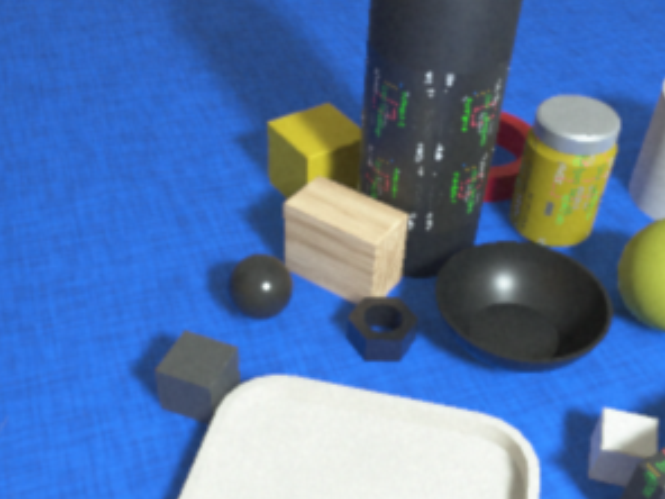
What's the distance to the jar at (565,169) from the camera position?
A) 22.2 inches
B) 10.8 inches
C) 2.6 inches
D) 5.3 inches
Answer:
A) 22.2 inches
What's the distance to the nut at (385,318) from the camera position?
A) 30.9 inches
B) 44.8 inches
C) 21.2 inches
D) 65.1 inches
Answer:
C) 21.2 inches
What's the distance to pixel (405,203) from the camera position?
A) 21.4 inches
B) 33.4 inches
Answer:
A) 21.4 inches
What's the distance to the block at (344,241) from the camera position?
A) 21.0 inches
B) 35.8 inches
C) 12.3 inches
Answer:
A) 21.0 inches
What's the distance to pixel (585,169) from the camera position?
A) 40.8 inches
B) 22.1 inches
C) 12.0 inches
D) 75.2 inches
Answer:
B) 22.1 inches
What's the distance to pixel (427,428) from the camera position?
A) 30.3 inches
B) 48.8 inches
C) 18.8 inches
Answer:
C) 18.8 inches
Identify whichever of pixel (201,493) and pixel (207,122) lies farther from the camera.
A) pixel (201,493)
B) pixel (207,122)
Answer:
B) pixel (207,122)
